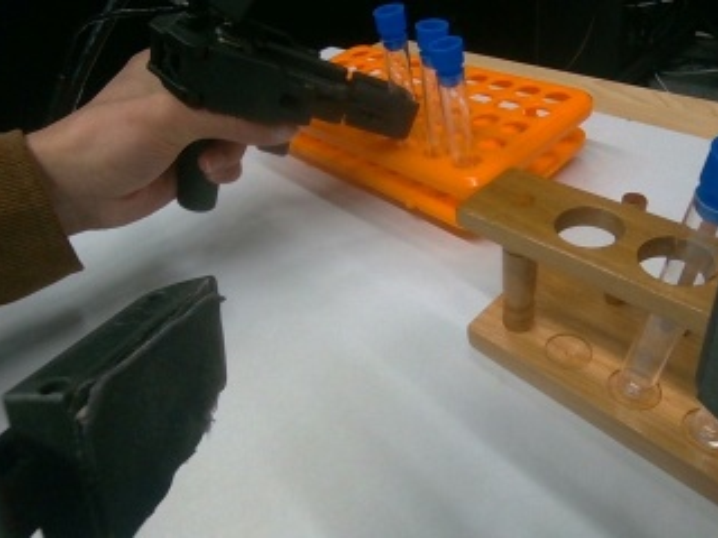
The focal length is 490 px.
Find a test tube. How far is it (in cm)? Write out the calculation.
Position in the image: (447, 45)
Edges: (445, 37), (458, 166)
Span in the image = sqrt((458 - 445)^2 + (166 - 37)^2) = 130 px
True span: about 6.7 cm
Distance = focal length * true span / span in the image = 490 * 6.7 / 130 = 25.3 cm
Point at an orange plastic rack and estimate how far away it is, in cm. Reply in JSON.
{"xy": [528, 113], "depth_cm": 31.4}
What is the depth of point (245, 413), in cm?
23.5
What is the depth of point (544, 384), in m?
0.213
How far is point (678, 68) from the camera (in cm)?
178.9
